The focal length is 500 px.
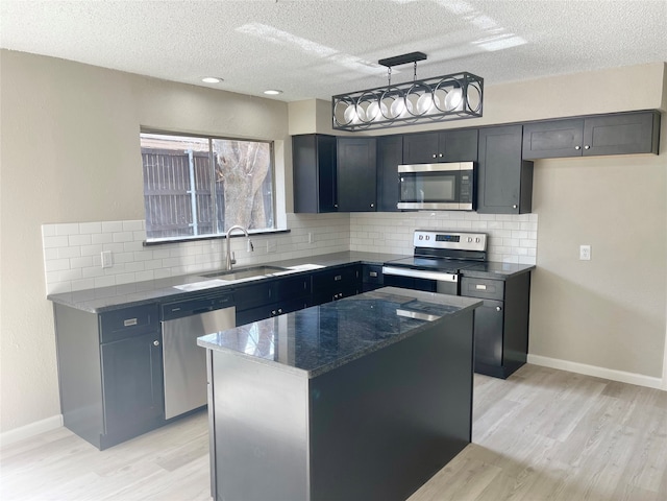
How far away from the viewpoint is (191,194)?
417 centimetres

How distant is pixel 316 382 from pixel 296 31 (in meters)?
1.88

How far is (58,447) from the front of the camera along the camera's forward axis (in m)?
3.06

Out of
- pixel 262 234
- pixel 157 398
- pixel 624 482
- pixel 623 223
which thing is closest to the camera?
pixel 624 482

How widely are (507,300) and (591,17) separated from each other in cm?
218

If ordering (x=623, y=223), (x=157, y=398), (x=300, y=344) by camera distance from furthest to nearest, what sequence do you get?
(x=623, y=223) → (x=157, y=398) → (x=300, y=344)

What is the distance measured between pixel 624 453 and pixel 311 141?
3.48m

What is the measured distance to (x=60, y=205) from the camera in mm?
3260

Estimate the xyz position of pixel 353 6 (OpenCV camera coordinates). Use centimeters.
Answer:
(10, -115, 236)

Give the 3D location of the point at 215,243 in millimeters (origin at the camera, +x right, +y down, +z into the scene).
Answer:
(-1001, -57, 4223)

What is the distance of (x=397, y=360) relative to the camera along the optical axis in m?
2.38

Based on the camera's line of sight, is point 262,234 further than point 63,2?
Yes

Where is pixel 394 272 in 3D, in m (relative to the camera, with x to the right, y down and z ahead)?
(0.56, 0.21, 4.60)

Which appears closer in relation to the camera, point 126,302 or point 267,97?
point 126,302

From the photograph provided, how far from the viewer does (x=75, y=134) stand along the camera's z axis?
3.31m

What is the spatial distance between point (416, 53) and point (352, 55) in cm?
40

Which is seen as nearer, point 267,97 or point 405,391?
point 405,391

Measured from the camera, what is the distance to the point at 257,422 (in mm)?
2098

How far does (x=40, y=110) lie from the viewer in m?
3.13

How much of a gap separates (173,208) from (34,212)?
1086 millimetres

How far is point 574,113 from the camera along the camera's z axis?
3.82 meters

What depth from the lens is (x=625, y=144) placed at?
3650mm

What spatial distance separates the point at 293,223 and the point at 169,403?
221 cm
